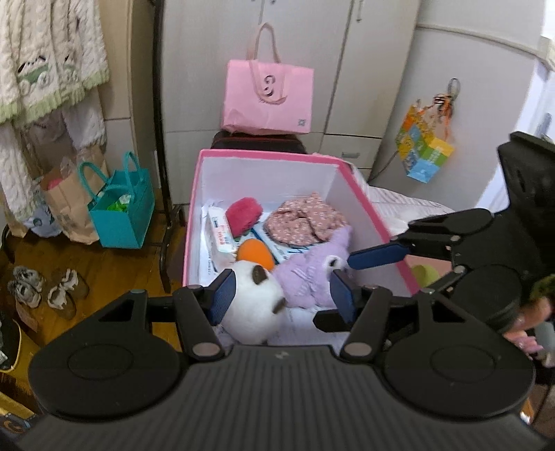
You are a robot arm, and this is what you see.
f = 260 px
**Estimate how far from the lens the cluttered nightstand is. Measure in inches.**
no cluttered nightstand in this image

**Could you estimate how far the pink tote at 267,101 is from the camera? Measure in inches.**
33.2

